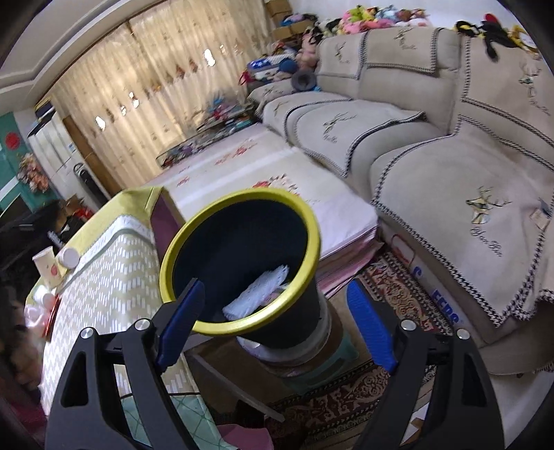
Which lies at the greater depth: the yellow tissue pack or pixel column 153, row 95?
Not in this picture
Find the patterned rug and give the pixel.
column 408, row 276
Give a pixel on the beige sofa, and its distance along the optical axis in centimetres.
column 449, row 145, 56.5 cm
